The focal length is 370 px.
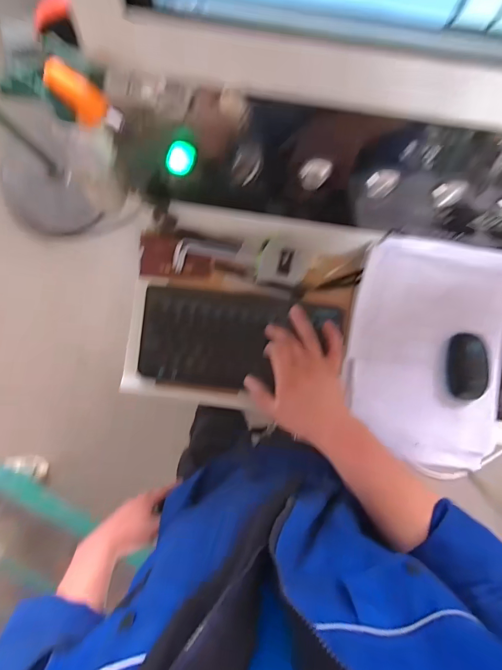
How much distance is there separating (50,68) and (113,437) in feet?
3.920

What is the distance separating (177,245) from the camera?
0.534 meters

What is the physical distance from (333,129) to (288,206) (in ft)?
0.462

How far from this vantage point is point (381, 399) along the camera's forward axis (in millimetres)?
531

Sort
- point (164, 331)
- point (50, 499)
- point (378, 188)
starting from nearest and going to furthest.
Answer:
point (378, 188), point (164, 331), point (50, 499)

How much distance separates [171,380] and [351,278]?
0.305m

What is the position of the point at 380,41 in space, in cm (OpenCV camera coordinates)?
(11.7, -26.5, 33.3)

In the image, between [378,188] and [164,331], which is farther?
[164,331]

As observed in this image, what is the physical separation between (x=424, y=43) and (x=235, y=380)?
1.378 feet

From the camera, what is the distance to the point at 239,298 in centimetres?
52.6

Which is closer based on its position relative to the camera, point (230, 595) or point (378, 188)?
point (230, 595)

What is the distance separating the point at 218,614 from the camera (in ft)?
0.851

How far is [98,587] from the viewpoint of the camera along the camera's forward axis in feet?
1.625

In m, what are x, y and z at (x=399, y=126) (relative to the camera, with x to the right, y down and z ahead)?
(0.224, -0.314, 0.558)

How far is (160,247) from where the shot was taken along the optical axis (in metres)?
0.534

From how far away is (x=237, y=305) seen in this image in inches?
20.74

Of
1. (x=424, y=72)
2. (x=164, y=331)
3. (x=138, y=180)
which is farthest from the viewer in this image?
(x=164, y=331)

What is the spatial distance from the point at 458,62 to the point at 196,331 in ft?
1.326

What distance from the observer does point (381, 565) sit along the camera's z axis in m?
0.315

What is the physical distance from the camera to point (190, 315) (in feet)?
1.712

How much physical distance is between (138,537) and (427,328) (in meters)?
0.532

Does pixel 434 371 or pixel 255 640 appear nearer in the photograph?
pixel 255 640

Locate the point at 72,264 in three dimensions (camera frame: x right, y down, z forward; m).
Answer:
(-0.781, -0.308, 1.616)
